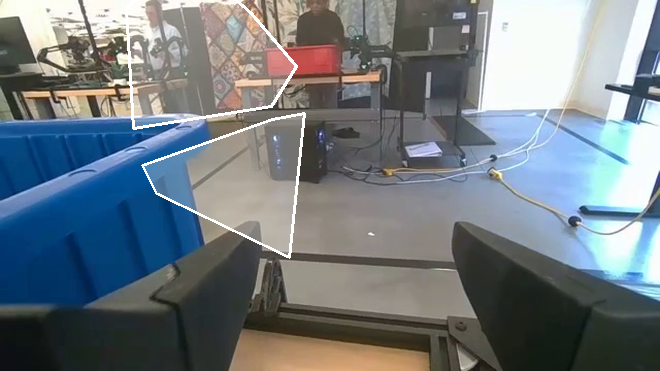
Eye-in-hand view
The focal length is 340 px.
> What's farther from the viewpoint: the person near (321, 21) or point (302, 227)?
the person near (321, 21)
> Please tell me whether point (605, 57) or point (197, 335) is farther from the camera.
point (605, 57)
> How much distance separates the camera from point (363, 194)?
2.54 m
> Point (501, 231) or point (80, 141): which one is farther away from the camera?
point (501, 231)
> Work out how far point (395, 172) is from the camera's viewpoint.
2.90 m
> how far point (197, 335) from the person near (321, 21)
3.02 m
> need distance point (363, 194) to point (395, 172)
0.51 m
